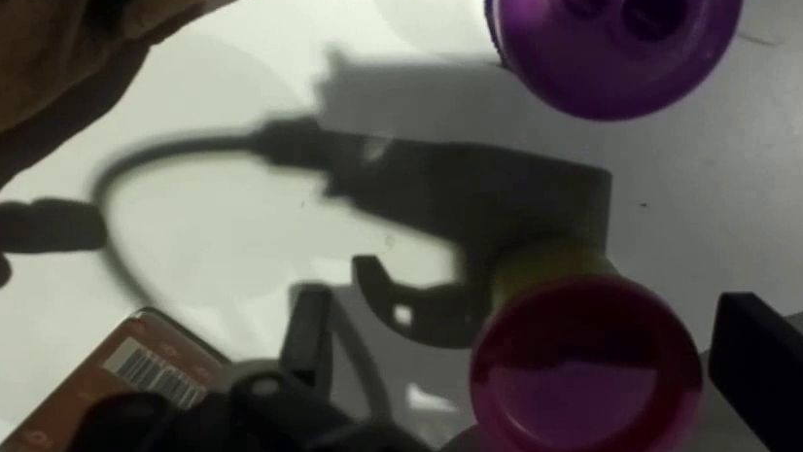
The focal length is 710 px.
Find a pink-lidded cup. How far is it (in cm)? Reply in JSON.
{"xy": [587, 367], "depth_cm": 15.8}
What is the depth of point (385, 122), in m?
0.202
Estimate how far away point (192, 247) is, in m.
0.217
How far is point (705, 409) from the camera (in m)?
0.220
